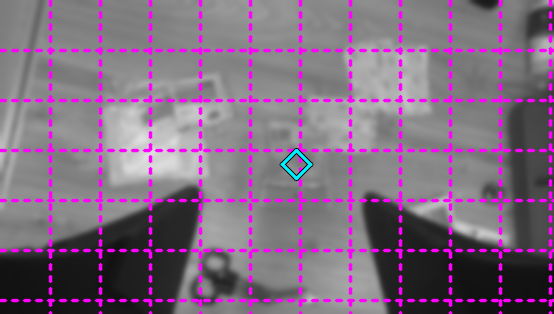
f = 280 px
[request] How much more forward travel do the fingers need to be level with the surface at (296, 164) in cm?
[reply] Approximately 12.0cm.
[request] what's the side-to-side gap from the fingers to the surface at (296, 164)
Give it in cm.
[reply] Right: 1.5cm.
